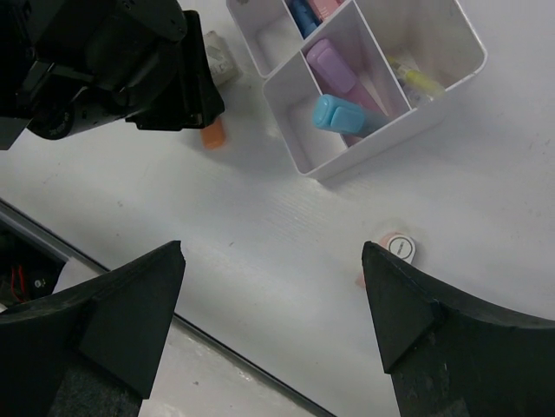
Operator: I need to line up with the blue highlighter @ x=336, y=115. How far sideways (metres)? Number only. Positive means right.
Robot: +0.038
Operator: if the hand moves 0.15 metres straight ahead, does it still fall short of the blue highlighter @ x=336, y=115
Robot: nope
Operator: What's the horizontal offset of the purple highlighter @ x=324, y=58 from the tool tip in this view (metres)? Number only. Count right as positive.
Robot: +0.036
